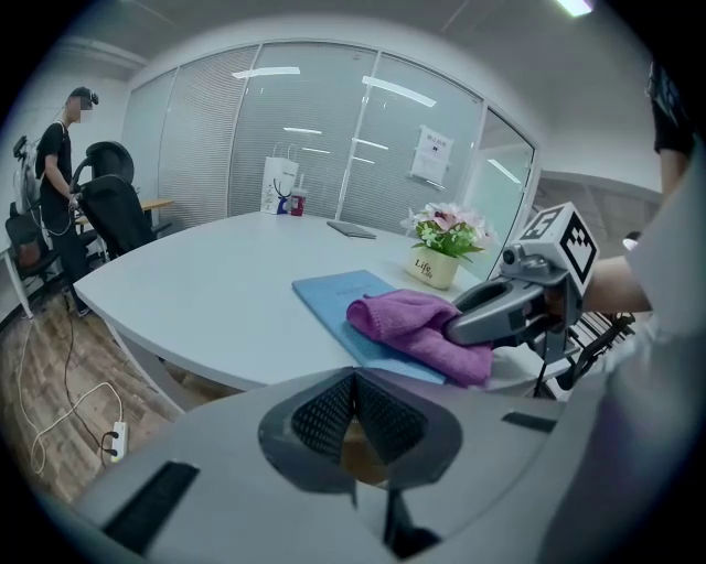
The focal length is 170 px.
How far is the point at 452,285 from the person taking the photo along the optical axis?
0.41 meters

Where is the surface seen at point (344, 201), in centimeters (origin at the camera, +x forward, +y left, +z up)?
(139.2, 6.6, 73.5)

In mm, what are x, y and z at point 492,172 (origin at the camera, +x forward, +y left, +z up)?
(1356, -1609, 1276)

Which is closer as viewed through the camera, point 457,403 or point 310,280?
point 457,403

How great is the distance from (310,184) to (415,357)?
5.109 ft

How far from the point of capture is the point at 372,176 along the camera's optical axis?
1295 millimetres

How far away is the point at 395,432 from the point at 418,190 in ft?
5.55

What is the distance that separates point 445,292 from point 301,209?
0.80 m

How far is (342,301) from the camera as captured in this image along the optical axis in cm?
22.2

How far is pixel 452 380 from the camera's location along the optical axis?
0.448ft

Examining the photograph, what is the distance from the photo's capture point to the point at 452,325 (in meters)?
0.14

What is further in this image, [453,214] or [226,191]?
[226,191]

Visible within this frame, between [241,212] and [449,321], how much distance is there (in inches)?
74.34

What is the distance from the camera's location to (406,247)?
0.70 meters

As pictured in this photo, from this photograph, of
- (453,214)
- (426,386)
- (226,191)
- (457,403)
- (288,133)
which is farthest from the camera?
(226,191)

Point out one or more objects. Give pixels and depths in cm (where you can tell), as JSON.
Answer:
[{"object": "notebook", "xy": [332, 299], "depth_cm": 22.1}, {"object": "person", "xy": [55, 166]}, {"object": "cloth", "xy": [408, 325], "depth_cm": 14.4}]

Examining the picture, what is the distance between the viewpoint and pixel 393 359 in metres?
0.15

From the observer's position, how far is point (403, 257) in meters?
0.54
